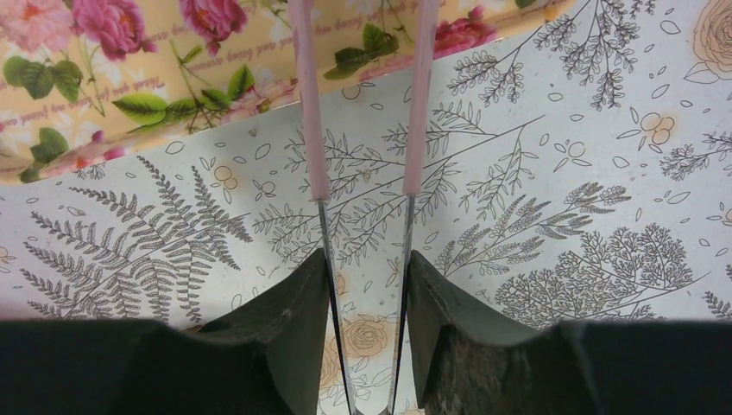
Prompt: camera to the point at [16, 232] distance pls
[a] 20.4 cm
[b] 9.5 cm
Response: [a] 20.4 cm

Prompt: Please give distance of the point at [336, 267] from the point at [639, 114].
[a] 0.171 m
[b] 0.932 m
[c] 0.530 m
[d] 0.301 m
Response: [a] 0.171 m

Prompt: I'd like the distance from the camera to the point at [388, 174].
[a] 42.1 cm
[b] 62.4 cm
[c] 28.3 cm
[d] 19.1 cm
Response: [d] 19.1 cm

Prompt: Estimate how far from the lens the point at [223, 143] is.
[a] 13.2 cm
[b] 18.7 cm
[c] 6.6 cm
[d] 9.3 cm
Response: [b] 18.7 cm

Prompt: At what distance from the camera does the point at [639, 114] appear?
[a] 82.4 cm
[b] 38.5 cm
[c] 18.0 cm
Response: [c] 18.0 cm

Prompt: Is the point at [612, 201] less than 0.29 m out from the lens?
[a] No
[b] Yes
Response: [b] Yes

